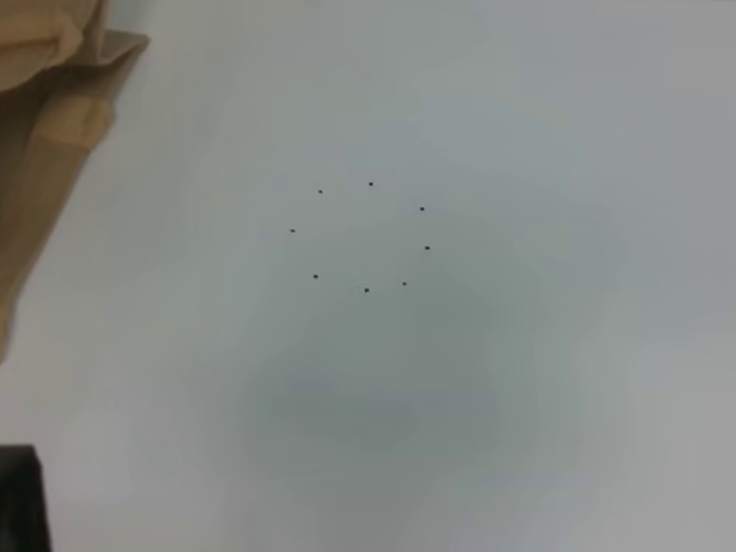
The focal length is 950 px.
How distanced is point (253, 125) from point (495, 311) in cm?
20.5

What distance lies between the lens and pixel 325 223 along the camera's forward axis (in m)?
0.540

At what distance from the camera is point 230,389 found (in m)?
0.463

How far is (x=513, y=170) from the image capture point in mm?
571

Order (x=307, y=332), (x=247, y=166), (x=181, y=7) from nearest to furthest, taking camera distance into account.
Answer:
1. (x=307, y=332)
2. (x=247, y=166)
3. (x=181, y=7)

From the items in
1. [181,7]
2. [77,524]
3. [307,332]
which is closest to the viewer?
[77,524]

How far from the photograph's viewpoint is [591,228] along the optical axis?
53.9cm

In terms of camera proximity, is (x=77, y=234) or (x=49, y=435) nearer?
(x=49, y=435)

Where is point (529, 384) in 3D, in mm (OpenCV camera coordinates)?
(79, 53, 467)

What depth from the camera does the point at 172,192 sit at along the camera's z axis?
55.5 cm

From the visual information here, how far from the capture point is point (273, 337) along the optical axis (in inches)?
19.07

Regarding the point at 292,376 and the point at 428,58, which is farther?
the point at 428,58

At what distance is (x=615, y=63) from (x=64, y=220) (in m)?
0.372

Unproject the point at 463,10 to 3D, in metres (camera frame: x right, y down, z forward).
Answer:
(0.069, -0.192, 0.687)

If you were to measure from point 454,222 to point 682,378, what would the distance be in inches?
5.94

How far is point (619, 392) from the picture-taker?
464 mm

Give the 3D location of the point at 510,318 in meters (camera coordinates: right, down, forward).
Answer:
(0.074, 0.022, 0.494)

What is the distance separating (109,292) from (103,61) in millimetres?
190

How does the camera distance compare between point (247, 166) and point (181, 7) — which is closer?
point (247, 166)

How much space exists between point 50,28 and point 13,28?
0.073ft

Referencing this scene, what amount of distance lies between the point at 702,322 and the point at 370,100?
251mm

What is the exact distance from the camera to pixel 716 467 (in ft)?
1.435

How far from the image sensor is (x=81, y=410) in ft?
1.491
